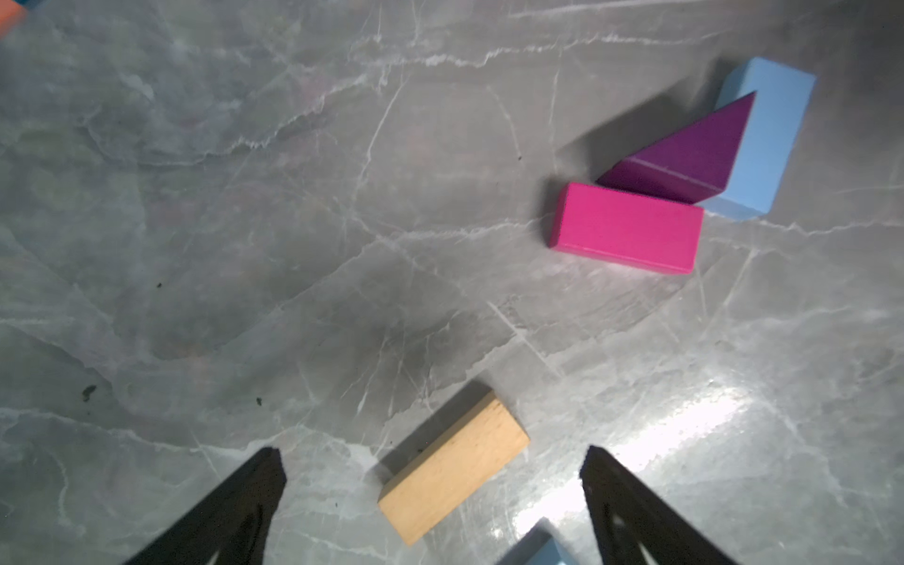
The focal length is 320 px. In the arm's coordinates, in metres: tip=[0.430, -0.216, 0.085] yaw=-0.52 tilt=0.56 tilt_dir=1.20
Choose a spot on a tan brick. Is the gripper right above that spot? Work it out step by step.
Tan brick: pixel (455, 469)
Going straight down, the gripper lands at: (451, 399)
Offset right in the image ≈ 0.002 m
Offset up in the image ≈ -0.026 m
Image right, in the arm's axes = (cos(yaw), sin(yaw)) = (cos(-0.52), sin(-0.52)) = (0.868, -0.497)
Image up, in the arm's axes = (-sin(yaw), cos(yaw)) = (0.497, 0.868)
Move = offset right * image right + offset up * image up = 0.002 * (0.868, -0.497) + (-0.026) * (0.497, 0.868) = (-0.011, -0.024) m
Goal = tip + move = (0.430, -0.216) + (-0.011, -0.024) = (0.419, -0.240) m
Distance to move = sqrt((-0.011)^2 + (-0.024)^2) = 0.026 m
Lined up (within 0.02 m)? 0.026 >= 0.02, so no
